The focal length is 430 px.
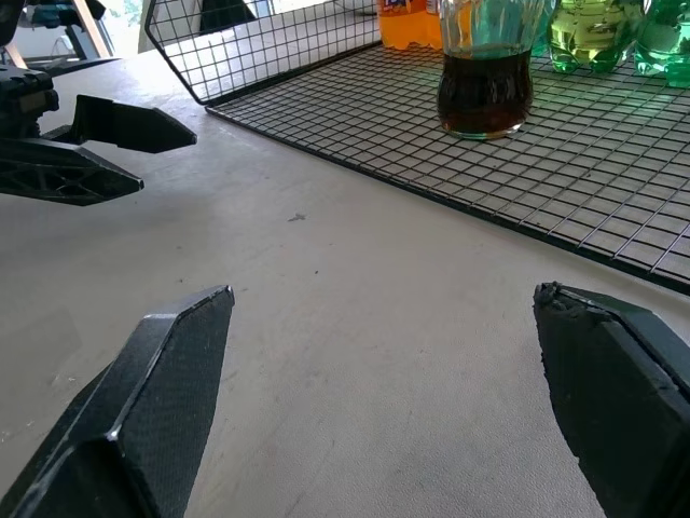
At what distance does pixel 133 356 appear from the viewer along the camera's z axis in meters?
0.067

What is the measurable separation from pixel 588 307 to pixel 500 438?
0.056m

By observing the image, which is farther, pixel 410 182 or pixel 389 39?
pixel 389 39

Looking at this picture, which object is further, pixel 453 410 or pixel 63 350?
pixel 63 350

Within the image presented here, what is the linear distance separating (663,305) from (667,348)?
0.094 m

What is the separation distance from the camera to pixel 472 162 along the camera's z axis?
239 millimetres

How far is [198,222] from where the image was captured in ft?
0.775

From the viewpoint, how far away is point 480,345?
0.143 metres

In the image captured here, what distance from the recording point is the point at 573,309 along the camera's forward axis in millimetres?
84

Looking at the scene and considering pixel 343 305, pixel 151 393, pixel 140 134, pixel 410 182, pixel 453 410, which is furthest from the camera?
pixel 140 134

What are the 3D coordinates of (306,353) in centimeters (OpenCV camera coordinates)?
(-1.3, 3.4, 15.3)

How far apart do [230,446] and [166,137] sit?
0.713 ft

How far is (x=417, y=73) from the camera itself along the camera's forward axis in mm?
373

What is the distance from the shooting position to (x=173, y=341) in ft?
0.235

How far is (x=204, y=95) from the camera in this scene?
41.2 centimetres

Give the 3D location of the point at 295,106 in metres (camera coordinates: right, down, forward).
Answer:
(-0.038, -0.127, 0.358)

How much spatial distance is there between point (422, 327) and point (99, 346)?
0.128 metres

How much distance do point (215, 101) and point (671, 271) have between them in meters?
0.371

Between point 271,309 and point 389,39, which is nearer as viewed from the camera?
point 271,309

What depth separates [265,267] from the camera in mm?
197

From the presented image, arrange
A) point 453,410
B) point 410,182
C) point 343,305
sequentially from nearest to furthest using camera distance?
point 453,410 < point 343,305 < point 410,182

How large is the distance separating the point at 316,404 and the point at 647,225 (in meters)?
0.150

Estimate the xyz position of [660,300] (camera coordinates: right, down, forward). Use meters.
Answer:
(0.107, 0.015, 0.143)
